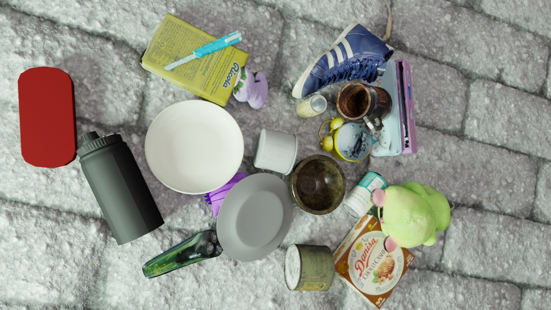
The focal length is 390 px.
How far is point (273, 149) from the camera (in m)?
0.754
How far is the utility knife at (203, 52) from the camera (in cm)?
74.1
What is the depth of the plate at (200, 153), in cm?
75.2
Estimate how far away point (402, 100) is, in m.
0.854
